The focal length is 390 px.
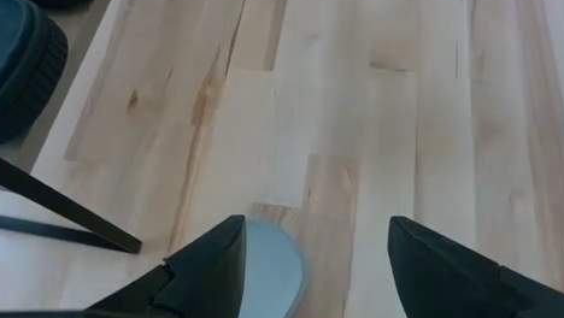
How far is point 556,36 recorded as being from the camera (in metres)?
0.36

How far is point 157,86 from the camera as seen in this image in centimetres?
37.0

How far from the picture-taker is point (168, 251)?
1.007 feet

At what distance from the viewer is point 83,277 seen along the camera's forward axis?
0.998 feet

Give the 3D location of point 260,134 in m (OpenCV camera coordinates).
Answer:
(-0.019, -0.021, 0.341)

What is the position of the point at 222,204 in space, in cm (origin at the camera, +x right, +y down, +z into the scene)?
(-4.9, 3.7, 31.9)

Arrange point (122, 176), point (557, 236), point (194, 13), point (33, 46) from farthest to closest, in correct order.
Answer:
point (194, 13) → point (122, 176) → point (557, 236) → point (33, 46)

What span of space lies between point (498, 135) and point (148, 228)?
0.978 ft

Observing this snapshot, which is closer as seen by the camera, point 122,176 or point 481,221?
point 481,221

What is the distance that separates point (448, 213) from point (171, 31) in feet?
1.02

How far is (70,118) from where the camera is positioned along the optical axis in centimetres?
36.4

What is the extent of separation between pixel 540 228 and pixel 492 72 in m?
0.14

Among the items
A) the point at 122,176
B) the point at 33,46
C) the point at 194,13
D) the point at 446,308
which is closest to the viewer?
the point at 446,308

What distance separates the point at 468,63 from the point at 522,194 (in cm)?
12.7

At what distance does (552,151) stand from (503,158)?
41 mm

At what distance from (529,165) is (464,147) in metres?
0.05

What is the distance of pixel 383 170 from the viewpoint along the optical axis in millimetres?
319

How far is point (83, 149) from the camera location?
0.35 m

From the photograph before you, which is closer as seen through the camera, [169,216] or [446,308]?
[446,308]

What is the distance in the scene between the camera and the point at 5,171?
0.15 metres

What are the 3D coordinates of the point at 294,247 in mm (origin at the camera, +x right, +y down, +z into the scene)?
(9, 62, 271)

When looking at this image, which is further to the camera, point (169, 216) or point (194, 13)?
point (194, 13)

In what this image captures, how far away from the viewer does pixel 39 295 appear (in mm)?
302
